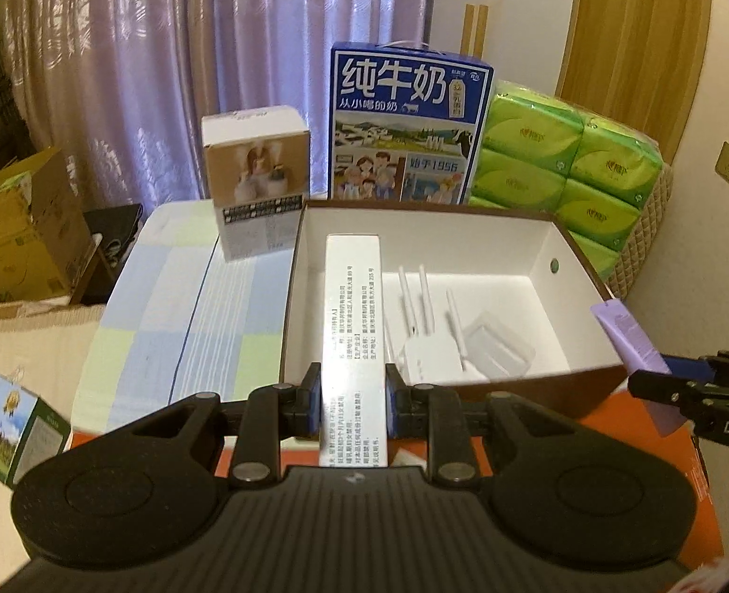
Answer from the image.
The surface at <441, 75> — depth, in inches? 16.0 inches
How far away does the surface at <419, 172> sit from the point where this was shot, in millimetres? 523 millimetres
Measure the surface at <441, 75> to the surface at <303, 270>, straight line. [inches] 12.8 inches
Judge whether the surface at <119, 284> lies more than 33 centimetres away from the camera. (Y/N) Y
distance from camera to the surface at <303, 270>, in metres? 0.406 metres
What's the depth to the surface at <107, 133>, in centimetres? 109.0 centimetres
